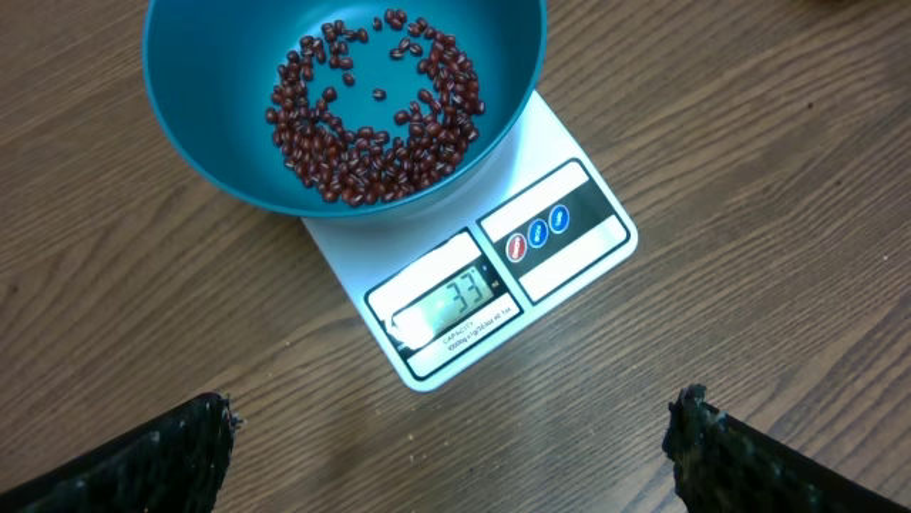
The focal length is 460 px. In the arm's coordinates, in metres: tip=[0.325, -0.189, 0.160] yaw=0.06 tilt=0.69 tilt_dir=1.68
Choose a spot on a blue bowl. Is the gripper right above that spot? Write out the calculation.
Blue bowl: pixel (217, 43)
Spot straight below the gripper: (467, 389)
Gap right in the picture ≈ -0.120 m
Gap up in the picture ≈ 0.163 m
Picture right, in the arm's axes = (cos(yaw), sin(yaw)) = (cos(0.06), sin(0.06)) = (0.998, 0.060)
Picture up, in the arm's axes = (-sin(yaw), cos(yaw)) = (-0.060, 0.998)
Move = gap right × picture right + gap up × picture up = -0.120 × (0.998, 0.060) + 0.163 × (-0.060, 0.998) = (-0.130, 0.155) m
New position = tip + move = (0.325, -0.189) + (-0.130, 0.155) = (0.195, -0.034) m
Distance to move = √((-0.130)² + 0.155²) = 0.202 m
Lined up (within 0.02 m)? 0.202 ≥ 0.02, so no
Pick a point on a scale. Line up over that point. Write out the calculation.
Scale: pixel (457, 270)
Spot straight below the gripper: (467, 389)
Gap right in the picture ≈ -0.005 m
Gap up in the picture ≈ 0.062 m
Picture right, in the arm's axes = (cos(yaw), sin(yaw)) = (cos(0.06), sin(0.06)) = (0.998, 0.060)
Picture up, in the arm's axes = (-sin(yaw), cos(yaw)) = (-0.060, 0.998)
Move = gap right × picture right + gap up × picture up = -0.005 × (0.998, 0.060) + 0.062 × (-0.060, 0.998) = (-0.009, 0.062) m
New position = tip + move = (0.325, -0.189) + (-0.009, 0.062) = (0.316, -0.127) m
Distance to move = √((-0.009)² + 0.062²) = 0.063 m
Already lined up (within 0.02 m)? 0.063 ≥ 0.02, so no
